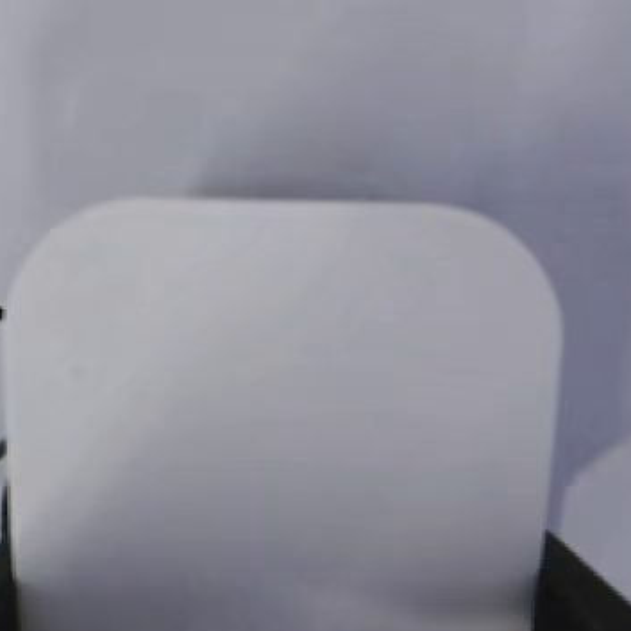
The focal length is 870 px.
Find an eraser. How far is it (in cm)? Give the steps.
Pixel: (279, 410)
Opposite edges: (9, 528), (544, 528)
Span in the image = 544 - 9 = 535 px
True span ~ 6.0 cm
Depth = focal length * true span / span in the image = 870 * 6.0 / 535 = 9.8 cm
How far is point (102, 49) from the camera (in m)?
0.134
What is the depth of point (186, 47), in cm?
13.5
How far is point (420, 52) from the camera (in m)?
0.136
